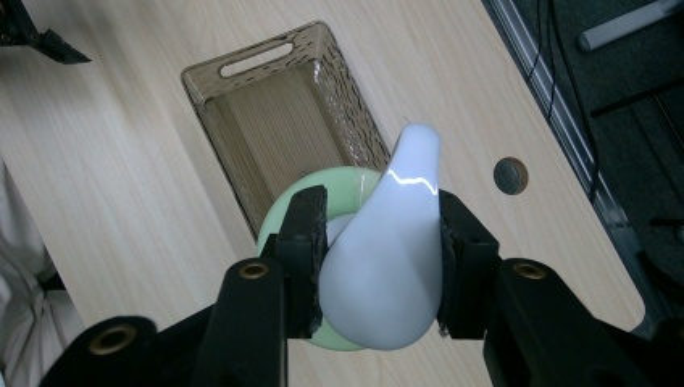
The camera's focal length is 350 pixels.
| the spot at pixel x=528, y=202 distance from lens | 44.9 cm |
| distance camera to the spot at pixel x=437, y=203 | 9.5 cm |
| the spot at pixel x=455, y=63 depth beyond the spot at pixel x=184, y=229 | 6.9 cm |
